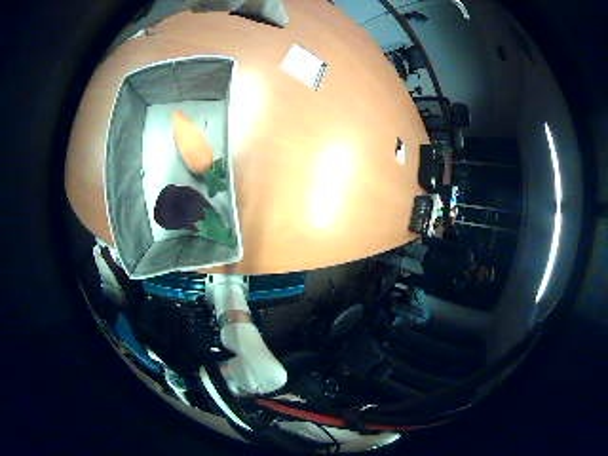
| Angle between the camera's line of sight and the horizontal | 54 deg |
